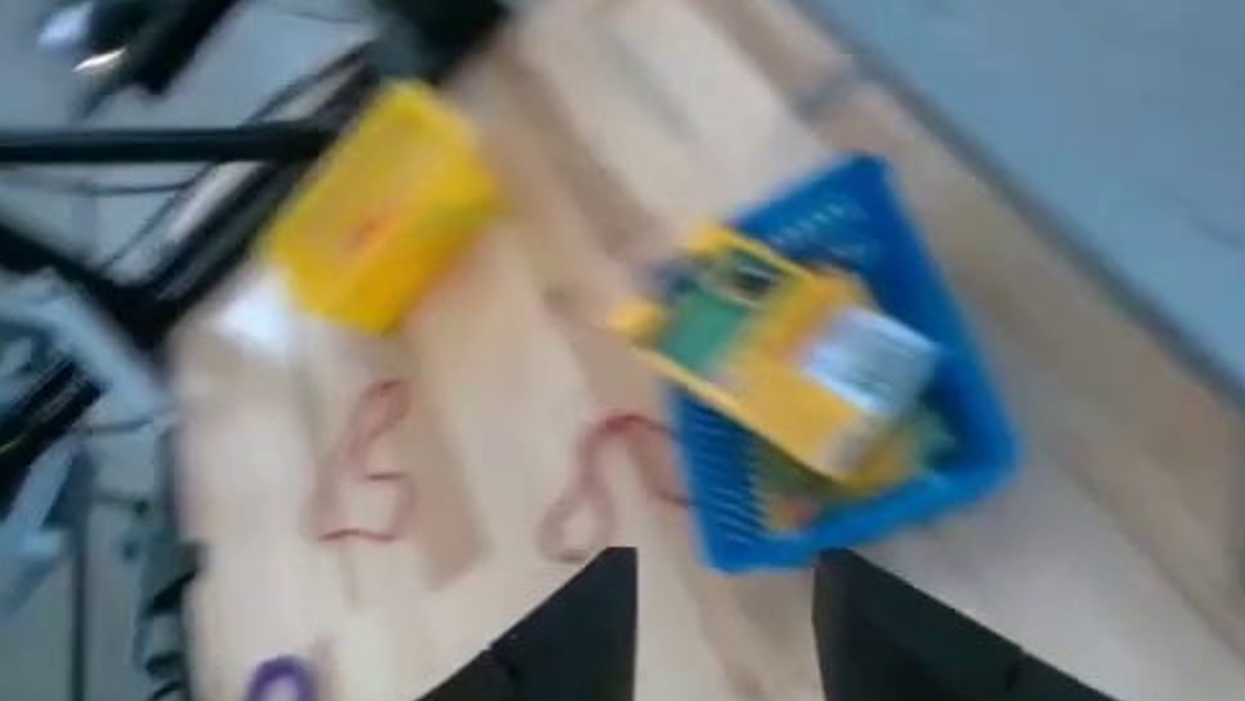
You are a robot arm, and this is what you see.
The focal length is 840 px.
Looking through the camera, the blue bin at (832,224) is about 361 mm away.
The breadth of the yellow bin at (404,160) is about 154 mm.
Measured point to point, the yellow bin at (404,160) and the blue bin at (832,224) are 353 mm apart.
